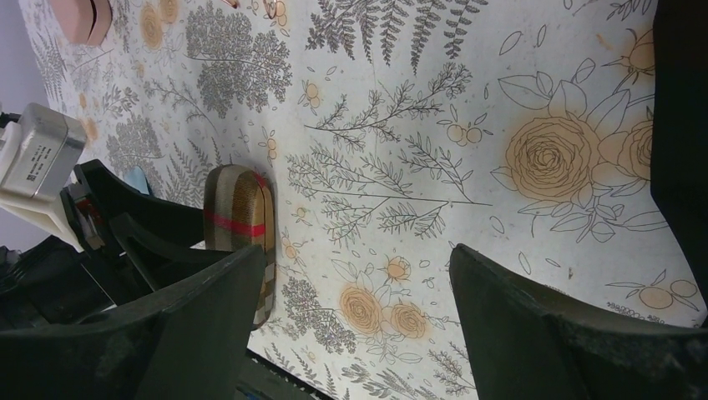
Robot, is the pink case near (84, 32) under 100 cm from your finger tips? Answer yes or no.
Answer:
yes
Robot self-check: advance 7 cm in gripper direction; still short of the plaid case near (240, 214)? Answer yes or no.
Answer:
yes
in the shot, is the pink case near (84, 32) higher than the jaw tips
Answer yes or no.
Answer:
yes
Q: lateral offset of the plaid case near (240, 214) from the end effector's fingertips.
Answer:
9.2 cm left
